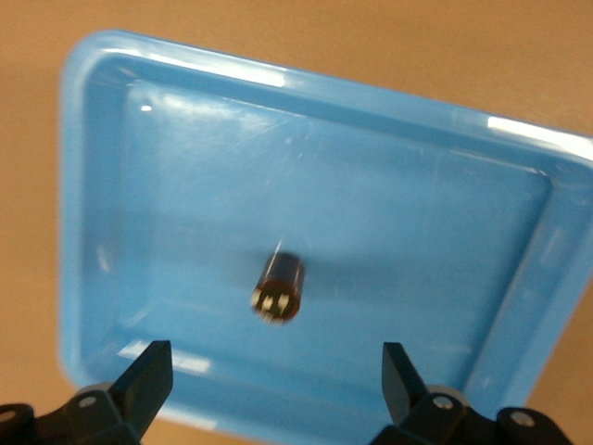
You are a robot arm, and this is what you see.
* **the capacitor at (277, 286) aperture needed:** 1.1 inches.
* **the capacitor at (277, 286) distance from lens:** 8.5 inches.
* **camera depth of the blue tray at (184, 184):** 9.8 inches.
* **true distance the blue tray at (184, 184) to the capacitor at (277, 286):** 3.8 inches.
